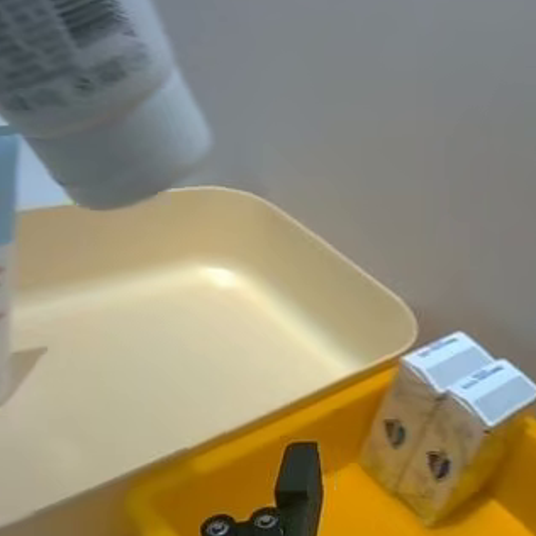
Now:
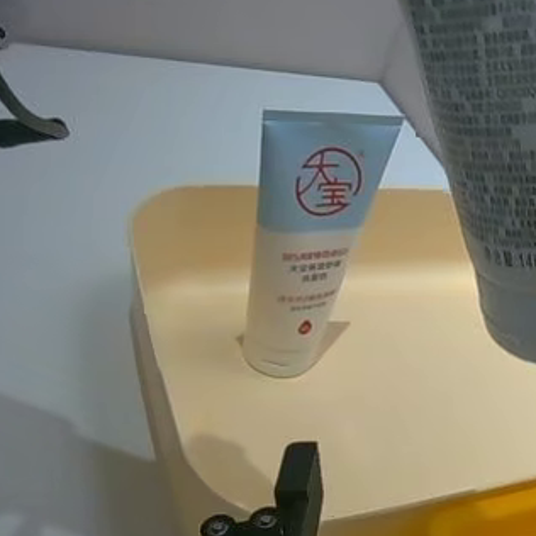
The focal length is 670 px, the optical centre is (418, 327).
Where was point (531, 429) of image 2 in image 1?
[254, 400]
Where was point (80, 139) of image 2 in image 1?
out of view
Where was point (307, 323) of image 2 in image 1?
out of view
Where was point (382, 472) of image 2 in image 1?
[102, 477]
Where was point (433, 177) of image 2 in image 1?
hidden
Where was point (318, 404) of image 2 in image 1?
[20, 432]
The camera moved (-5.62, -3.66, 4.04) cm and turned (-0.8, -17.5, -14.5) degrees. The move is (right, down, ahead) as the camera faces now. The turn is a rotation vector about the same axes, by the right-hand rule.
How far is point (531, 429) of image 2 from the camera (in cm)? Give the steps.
Same point in image 1: (254, 400)
Lens distortion: small
Without the rotation = (254, 400) rotated by (0.8, 17.5, 14.5) degrees = (448, 372)
Parallax in x = 448 - 531 = -83 px
Pixels from centre = 448 - 418 = 30 px
Depth = (focal length × move right - pixels from centre × move ahead) / parallax = (670 × (-5.62) - 30 × 4.04) / (-83) = (-3765.4 - 121.2) / (-83) = -3886.6 / (-83) = 46.8 cm
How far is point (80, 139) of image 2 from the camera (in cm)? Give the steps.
Same point in image 1: out of view, so can't triangulate
Estimated depth ≈ 55.3 cm
